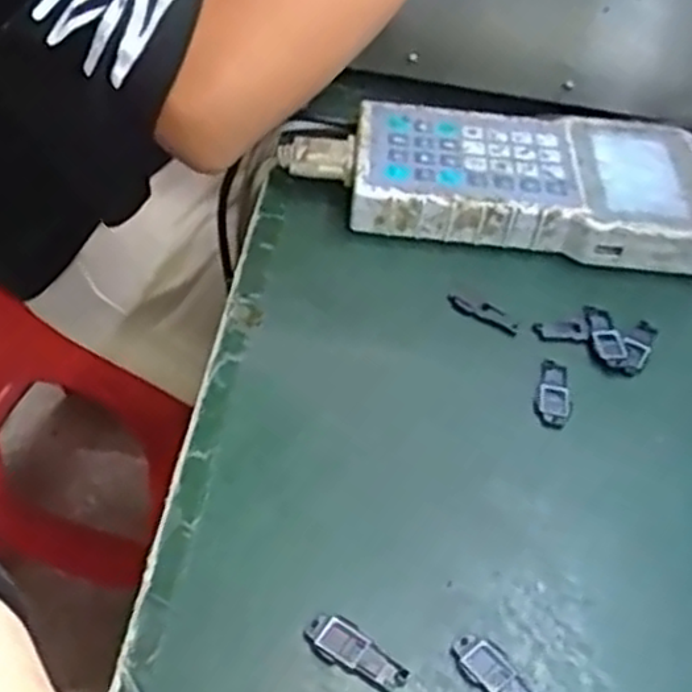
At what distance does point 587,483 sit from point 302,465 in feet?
0.41

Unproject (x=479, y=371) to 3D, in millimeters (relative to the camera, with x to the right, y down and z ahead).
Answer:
(64, 12, 438)

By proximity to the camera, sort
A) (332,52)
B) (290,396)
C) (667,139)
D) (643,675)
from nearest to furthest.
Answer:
(643,675)
(290,396)
(667,139)
(332,52)

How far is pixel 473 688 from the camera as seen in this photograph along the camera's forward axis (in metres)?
0.33

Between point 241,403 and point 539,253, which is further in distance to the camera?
point 539,253

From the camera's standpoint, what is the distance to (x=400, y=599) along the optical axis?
345 mm

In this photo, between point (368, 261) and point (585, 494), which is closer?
point (585, 494)

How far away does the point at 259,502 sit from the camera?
0.37 m

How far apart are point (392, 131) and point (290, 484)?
0.23 metres

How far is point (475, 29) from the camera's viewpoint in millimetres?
612

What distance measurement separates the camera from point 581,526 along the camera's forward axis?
37.8cm

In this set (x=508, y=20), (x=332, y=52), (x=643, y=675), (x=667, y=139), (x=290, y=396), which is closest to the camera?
(x=643, y=675)

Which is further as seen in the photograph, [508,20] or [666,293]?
[508,20]

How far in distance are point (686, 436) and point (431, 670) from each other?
0.17m

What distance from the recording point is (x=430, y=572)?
1.169 feet

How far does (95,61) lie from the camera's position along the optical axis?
0.47 metres

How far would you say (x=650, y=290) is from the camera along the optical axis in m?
0.49

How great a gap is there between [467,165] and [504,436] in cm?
17.0

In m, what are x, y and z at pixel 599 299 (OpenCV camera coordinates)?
(0.130, -0.024, 0.469)

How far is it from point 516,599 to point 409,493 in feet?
0.20

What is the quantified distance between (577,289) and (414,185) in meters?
0.10

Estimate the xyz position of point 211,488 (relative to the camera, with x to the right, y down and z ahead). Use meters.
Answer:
(-0.056, 0.059, 0.373)

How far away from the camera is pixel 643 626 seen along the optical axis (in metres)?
0.35
